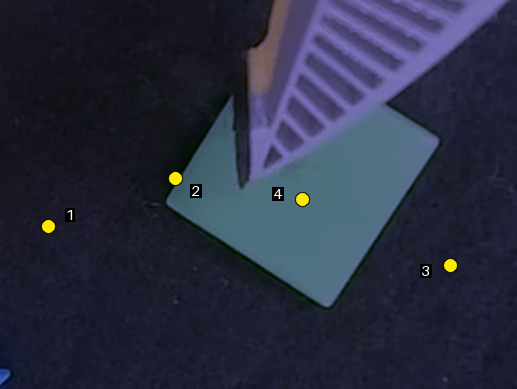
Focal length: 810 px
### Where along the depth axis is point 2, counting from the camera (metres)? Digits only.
0.15

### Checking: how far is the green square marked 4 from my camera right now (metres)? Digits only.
0.14

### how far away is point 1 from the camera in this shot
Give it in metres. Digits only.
0.16

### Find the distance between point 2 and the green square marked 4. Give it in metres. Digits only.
0.03

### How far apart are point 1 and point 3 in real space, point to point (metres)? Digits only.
0.08

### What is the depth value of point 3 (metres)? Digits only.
0.15

